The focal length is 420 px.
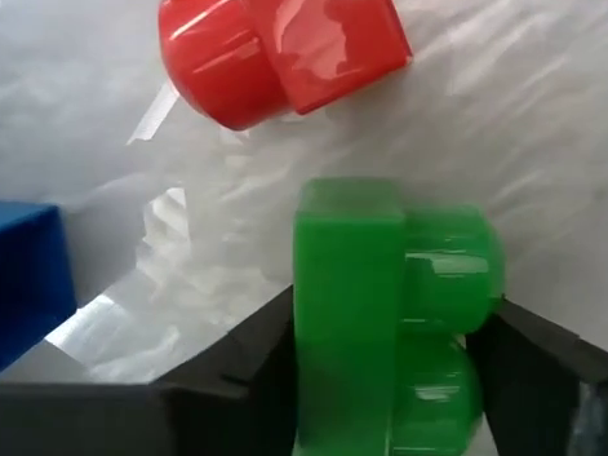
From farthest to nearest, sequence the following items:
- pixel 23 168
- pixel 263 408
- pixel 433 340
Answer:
pixel 23 168 > pixel 433 340 > pixel 263 408

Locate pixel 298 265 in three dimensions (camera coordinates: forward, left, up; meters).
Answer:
(0.074, 0.001, -0.007)

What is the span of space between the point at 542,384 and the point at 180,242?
0.288 ft

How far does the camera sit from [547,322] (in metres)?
0.076

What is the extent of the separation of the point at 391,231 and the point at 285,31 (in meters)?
0.037

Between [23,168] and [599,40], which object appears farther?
[23,168]

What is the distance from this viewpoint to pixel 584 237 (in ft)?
0.314

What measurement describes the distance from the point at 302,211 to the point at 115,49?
61 mm

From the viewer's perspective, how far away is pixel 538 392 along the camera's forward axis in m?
0.064

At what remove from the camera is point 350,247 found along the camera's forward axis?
72 mm

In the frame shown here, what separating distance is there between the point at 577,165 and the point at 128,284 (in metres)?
0.119

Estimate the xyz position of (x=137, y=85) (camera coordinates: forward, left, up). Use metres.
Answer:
(0.100, 0.038, 0.033)

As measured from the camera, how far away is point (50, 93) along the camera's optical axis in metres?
0.104

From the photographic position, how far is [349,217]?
0.071 metres

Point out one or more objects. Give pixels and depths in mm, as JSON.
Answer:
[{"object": "studs", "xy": [474, 273], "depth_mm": 76}, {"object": "red block", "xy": [280, 52], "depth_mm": 70}, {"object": "green block", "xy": [385, 331], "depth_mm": 74}]

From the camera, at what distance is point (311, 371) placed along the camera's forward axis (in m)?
0.077

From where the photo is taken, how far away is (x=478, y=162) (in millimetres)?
97

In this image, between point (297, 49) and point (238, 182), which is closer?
point (297, 49)
